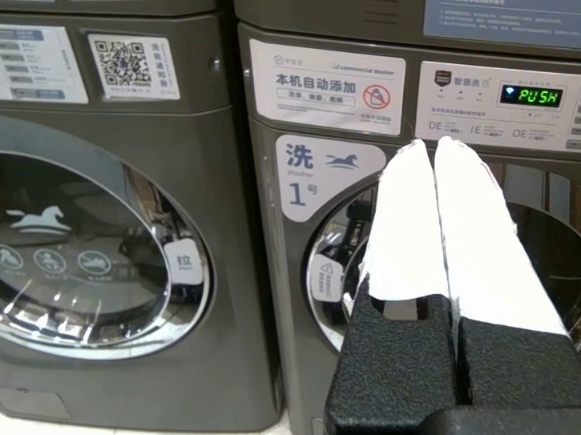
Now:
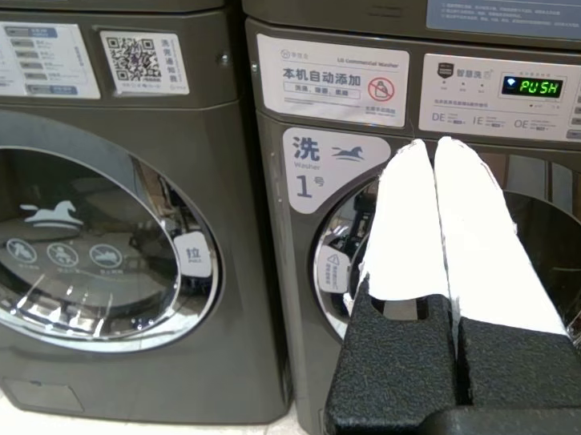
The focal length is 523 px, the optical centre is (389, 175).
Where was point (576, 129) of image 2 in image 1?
[575, 139]
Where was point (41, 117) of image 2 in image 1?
[27, 121]
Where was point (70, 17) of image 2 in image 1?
[56, 19]
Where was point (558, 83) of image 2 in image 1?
[558, 92]
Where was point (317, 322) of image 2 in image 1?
[310, 332]
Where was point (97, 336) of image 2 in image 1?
[85, 344]
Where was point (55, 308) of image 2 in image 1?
[43, 314]
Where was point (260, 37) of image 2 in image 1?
[253, 42]
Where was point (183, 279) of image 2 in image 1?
[174, 287]
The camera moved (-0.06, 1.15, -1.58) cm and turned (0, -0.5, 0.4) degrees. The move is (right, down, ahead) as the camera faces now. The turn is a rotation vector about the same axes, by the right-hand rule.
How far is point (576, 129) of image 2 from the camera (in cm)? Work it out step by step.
In image 1: (575, 139)
Lens distortion: small
Without the rotation = (575, 139) rotated by (0, 0.5, -0.4) degrees = (580, 138)
Disparity in y = 138 − 129 = 9 px, too small to triangulate
Estimated depth ≈ 66.1 cm
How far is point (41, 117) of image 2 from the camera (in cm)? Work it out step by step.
In image 1: (27, 121)
Lens distortion: small
Without the rotation = (27, 121) rotated by (0, 0.5, -0.4) degrees = (33, 124)
Disparity in x = 33 − 41 = -8 px, too small to triangulate
Estimated depth ≈ 73.2 cm
